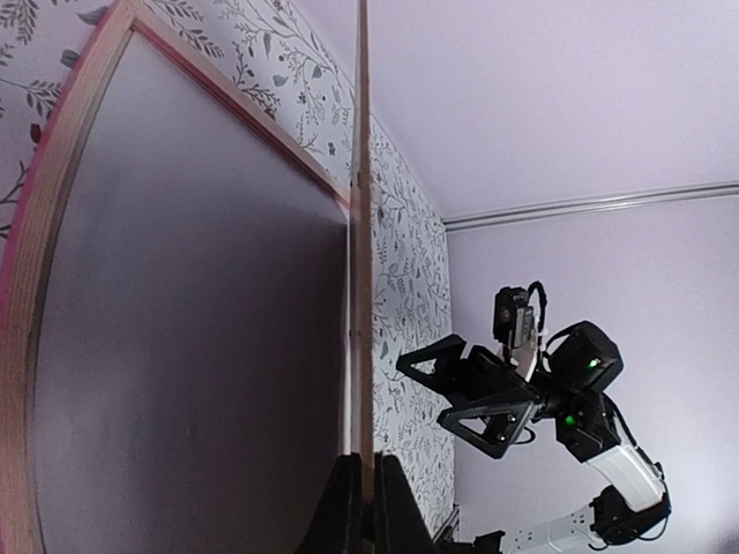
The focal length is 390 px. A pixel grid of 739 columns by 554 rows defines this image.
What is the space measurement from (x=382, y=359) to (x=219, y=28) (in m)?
0.411

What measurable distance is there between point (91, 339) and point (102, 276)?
3.2 cm

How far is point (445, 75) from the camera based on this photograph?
0.528 m

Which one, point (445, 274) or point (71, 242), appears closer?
point (71, 242)

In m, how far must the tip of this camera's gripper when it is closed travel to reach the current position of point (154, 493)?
0.147

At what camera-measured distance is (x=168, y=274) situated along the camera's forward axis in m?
0.206

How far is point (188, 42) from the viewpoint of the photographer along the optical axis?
0.753 ft

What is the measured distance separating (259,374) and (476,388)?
9.17 inches

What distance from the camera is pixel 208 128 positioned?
0.794ft

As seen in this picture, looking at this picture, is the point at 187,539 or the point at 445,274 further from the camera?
the point at 445,274

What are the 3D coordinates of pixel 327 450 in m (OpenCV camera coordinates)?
(-0.035, 0.162, 0.331)

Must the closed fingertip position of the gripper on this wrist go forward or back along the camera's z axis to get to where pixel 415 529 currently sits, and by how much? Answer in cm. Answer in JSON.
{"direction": "back", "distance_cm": 3.3}

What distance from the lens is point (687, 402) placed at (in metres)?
0.699

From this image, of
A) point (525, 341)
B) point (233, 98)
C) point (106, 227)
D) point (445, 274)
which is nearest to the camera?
point (106, 227)

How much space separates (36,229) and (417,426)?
58.6 centimetres

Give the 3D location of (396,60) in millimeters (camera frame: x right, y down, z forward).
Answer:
(43, -297, 499)

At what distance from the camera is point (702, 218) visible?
77.0 centimetres

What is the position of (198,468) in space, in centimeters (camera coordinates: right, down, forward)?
(-9.7, 11.4, 19.5)

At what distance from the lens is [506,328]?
34.7 cm

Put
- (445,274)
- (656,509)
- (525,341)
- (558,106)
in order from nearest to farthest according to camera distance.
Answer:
(525,341) < (656,509) < (558,106) < (445,274)

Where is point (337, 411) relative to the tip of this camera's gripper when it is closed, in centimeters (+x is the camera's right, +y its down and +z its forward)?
(-2.7, 8.2, 26.5)

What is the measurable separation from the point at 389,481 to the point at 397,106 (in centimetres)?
61.0

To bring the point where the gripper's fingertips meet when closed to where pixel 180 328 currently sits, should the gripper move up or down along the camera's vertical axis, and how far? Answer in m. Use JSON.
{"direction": "up", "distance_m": 0.019}

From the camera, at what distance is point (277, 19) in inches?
13.45

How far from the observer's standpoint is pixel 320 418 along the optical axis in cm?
32.9

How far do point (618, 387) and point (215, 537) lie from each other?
0.921 m

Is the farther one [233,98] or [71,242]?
[233,98]
